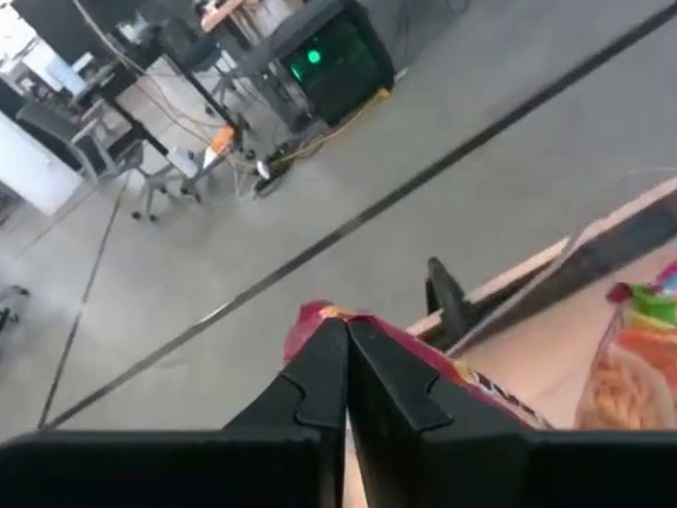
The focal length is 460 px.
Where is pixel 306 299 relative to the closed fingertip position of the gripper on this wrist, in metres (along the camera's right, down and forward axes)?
(-0.140, 0.174, 1.821)

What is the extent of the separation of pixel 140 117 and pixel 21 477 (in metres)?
3.820

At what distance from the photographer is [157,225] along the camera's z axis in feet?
11.715

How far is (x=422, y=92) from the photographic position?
97.73 inches

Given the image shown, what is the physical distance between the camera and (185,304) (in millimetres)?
2532

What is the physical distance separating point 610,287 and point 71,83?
320.5 centimetres

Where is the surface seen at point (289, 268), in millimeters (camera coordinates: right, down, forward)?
(-233, 70, 2150)

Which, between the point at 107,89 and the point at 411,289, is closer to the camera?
the point at 411,289

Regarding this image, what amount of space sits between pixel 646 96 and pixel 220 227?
2.219 m

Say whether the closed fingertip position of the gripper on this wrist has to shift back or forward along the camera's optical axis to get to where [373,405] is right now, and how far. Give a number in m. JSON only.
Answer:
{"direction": "back", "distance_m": 0.031}

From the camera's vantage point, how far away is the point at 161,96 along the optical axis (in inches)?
133.70

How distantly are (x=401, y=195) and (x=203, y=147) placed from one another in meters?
2.050

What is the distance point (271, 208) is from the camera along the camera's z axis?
265.0cm

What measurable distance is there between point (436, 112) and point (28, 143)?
4436 mm

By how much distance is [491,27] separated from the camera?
249.3cm

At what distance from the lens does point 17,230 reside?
5.157 m

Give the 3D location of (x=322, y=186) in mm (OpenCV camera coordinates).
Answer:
(-92, -359, 2466)

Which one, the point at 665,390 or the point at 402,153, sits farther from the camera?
the point at 402,153

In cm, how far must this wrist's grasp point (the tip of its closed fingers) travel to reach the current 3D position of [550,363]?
24.4

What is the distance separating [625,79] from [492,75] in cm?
62.7

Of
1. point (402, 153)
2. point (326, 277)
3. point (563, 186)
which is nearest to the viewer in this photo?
point (563, 186)

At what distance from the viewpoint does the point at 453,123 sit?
2.136m

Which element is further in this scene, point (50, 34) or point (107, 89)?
point (107, 89)

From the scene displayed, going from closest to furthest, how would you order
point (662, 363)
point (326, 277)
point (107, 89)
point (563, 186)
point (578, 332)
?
point (662, 363), point (578, 332), point (563, 186), point (326, 277), point (107, 89)

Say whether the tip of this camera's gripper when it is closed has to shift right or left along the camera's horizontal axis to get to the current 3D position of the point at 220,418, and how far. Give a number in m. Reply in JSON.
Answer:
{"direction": "left", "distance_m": 0.472}

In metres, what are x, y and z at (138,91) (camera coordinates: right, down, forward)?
(-1.497, -1.220, 3.324)

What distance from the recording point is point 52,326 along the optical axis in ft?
11.594
